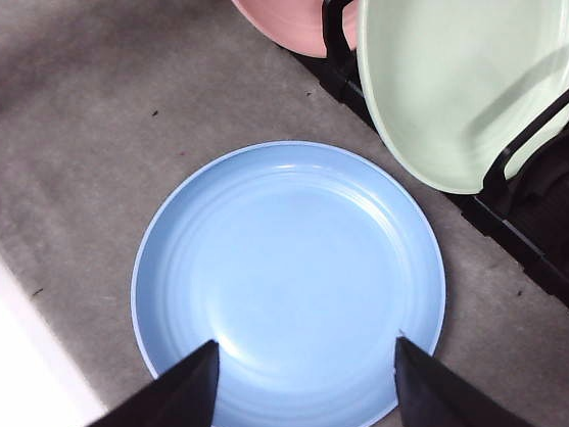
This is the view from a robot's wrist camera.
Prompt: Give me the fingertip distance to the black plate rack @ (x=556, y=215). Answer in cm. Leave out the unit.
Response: 26.5

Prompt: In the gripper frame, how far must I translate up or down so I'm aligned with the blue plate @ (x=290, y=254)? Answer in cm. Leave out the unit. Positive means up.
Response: -5.1

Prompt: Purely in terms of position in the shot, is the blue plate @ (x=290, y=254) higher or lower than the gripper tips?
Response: higher

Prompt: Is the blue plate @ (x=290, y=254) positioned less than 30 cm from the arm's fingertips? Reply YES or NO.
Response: YES

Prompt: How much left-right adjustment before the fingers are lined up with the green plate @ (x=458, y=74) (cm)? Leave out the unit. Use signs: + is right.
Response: 10.0

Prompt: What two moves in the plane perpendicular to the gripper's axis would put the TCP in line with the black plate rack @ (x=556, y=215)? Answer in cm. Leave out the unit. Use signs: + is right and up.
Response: 17.3, -2.5

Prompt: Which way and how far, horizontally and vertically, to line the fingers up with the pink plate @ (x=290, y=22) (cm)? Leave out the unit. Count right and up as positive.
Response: -1.1, 10.1

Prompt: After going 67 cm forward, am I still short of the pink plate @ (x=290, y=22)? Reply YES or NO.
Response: NO

